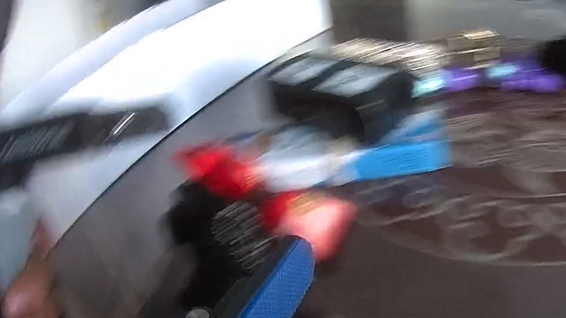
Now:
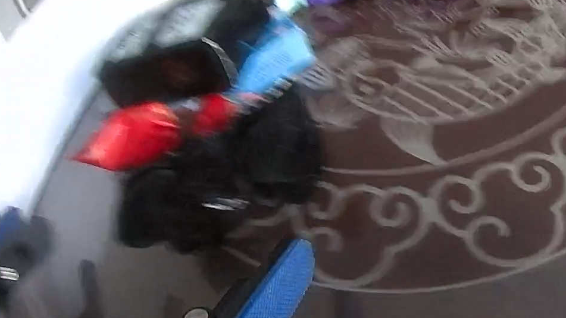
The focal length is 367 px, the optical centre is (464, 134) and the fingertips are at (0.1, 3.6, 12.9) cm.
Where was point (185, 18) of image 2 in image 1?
[354, 77]
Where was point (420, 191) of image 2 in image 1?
[534, 208]
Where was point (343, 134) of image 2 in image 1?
[479, 170]
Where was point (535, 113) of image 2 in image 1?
out of view
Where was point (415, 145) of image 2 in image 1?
[529, 183]
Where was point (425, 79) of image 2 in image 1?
[535, 145]
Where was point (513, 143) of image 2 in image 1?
out of view
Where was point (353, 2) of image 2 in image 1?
[478, 90]
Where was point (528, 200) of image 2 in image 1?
out of view
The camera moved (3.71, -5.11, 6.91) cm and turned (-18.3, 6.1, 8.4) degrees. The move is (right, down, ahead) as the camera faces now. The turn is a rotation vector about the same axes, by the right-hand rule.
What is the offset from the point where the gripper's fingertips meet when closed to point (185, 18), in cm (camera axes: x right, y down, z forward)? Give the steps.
In image 1: (354, 77)
Lens distortion: too large to triangulate
Depth by eye ≈ 14.6 cm
Right of the camera ≈ -14.9 cm
Down from the camera ≈ -6.2 cm
From the fingertips = (right, down, depth) − fingertips = (-14.9, -6.2, 14.6) − (0.1, 3.6, 12.9) = (-15.0, -9.8, 1.7) cm
Is that point where the fingertips would close? no
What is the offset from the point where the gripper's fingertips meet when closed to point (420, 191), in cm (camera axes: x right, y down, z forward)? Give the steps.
In image 1: (534, 208)
Lens distortion: small
With the camera's turn undone = (534, 208) rotated by (18.3, -6.1, -8.4) degrees = (495, 82)
Shift in y = 82 − 191 = -109 px
Pixels from centre = 82 − 134 = -52 px
Depth = (focal length × move down − pixels from centre × move ahead) / shift = (367 × (-5.11) − (-52) × 6.91) / (-109) = (-1875.37 − (-359.32)) / (-109) = -1516.05 / (-109) = 13.9 cm
Right of the camera = (x − centre x) × depth / focal length = (420 − 464) × 13.9 / 367 = -1.7 cm
Down from the camera = (y − centre y) × depth / focal length = (191 − 134) × 13.9 / 367 = 2.2 cm
From the fingertips = (right, down, depth) − fingertips = (-1.7, 2.2, 13.9) − (0.1, 3.6, 12.9) = (-1.8, -1.4, 1.0) cm
Is that point where the fingertips would close? maybe
